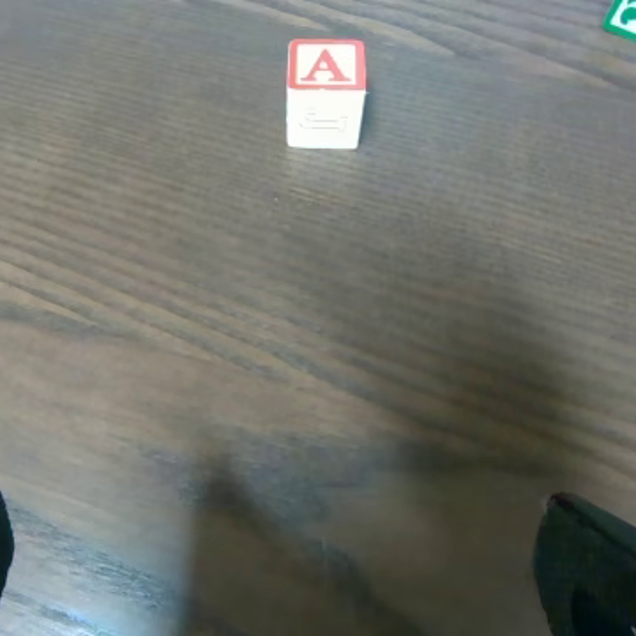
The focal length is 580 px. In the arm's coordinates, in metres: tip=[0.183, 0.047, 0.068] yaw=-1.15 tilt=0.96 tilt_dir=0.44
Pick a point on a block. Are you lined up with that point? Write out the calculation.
Block: at (324, 60)
Where the gripper would land if lowered vertically: (267, 570)
Gap right in the image ~ 0.021 m
Gap up in the image ~ 0.179 m
Image right, in the arm's axes = (cos(yaw), sin(yaw)) = (cos(-1.15), sin(-1.15)) = (0.408, -0.913)
Image up, in the arm's axes = (-sin(yaw), cos(yaw)) = (0.913, 0.408)
Move = gap right * image right + gap up * image up = 0.021 * (0.408, -0.913) + 0.179 * (0.913, 0.408) = (0.172, 0.054) m
Goal = tip + move = (0.183, 0.047) + (0.172, 0.054) = (0.355, 0.101) m
Length of the move = sqrt(0.172**2 + 0.054**2) = 0.180 m
Lined up (within 0.02 m)? 0.180 >= 0.02, so no
